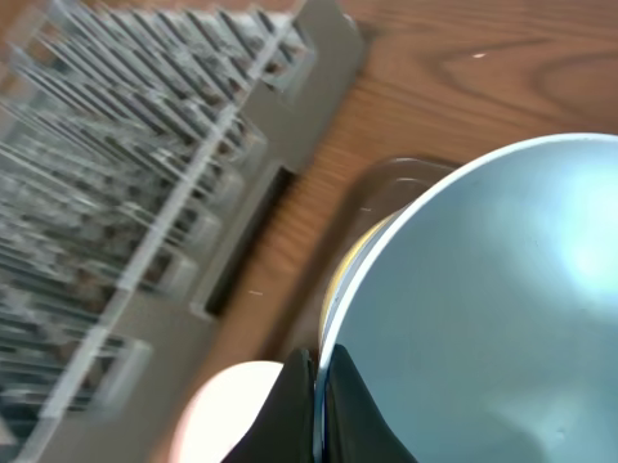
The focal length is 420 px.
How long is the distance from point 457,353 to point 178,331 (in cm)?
25.7

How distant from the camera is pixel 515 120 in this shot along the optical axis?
12.89 inches

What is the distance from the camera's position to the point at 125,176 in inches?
19.15

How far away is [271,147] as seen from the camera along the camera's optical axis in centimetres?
36.1

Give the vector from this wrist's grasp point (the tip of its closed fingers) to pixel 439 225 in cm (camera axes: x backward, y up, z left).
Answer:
(-2.2, 3.6, -3.7)

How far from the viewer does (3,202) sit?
0.57 metres

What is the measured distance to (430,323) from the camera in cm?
12.6

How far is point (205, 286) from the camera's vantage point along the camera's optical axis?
346mm

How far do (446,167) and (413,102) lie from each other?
83 mm

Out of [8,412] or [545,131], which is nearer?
[545,131]

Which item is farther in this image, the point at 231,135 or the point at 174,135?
the point at 174,135

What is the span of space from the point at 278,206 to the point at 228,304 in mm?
100

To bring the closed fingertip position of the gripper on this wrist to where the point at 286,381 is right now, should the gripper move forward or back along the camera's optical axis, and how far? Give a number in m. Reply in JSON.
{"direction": "back", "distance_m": 0.019}

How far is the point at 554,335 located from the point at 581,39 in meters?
0.31

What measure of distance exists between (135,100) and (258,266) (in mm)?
215

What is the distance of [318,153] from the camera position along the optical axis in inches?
15.70

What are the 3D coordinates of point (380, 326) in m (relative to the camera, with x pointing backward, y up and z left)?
(-0.119, -0.027, -0.020)

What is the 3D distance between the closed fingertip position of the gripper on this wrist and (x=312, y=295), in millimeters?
244

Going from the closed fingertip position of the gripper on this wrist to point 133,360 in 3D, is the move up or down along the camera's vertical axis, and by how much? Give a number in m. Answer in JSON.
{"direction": "down", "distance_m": 0.063}

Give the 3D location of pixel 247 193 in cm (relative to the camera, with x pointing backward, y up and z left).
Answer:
(-35.8, 3.2, 5.2)

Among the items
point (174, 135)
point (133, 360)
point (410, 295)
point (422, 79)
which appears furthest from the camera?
point (174, 135)

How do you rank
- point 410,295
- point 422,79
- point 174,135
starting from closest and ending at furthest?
point 410,295, point 422,79, point 174,135

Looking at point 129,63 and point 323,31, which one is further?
point 129,63

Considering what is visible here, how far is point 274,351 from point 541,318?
0.23 metres

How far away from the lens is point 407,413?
126 mm

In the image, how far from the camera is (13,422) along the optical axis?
0.35m

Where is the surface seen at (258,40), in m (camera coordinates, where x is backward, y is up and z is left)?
(-0.373, 0.172, 0.046)
